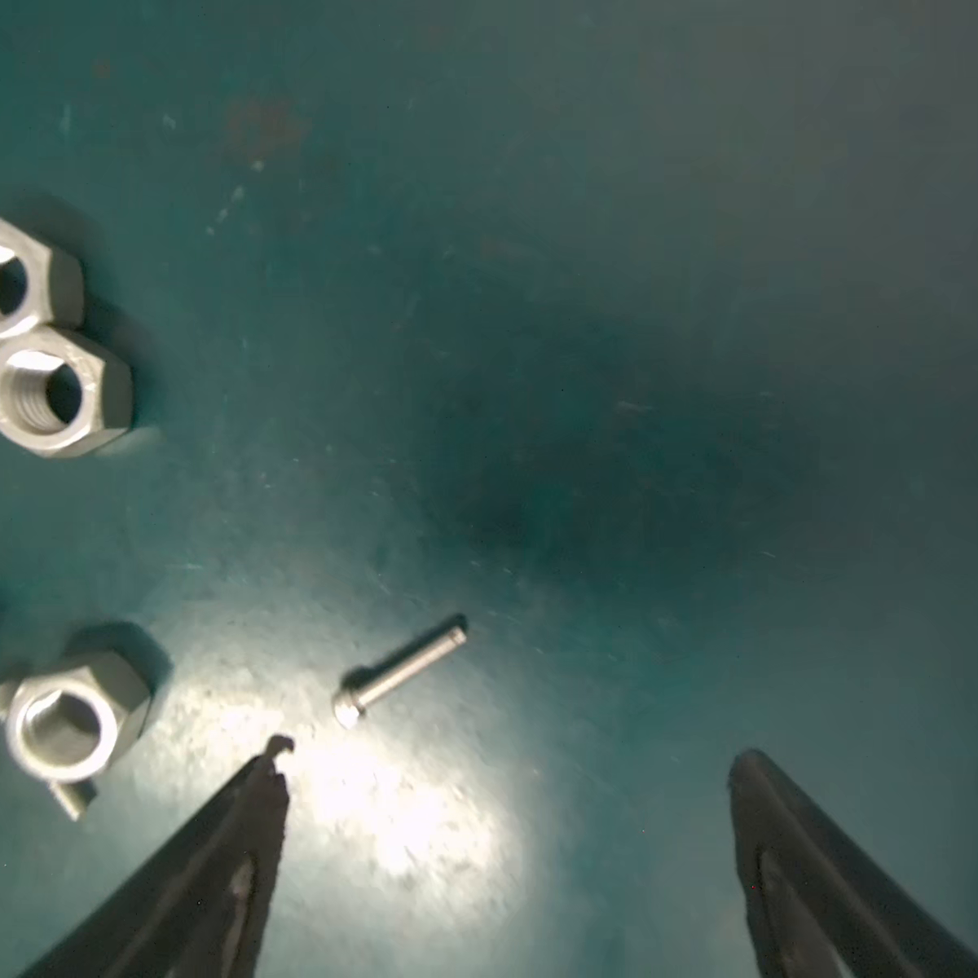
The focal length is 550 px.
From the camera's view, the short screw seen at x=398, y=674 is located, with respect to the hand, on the left.
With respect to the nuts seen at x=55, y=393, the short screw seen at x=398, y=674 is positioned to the right in the frame.
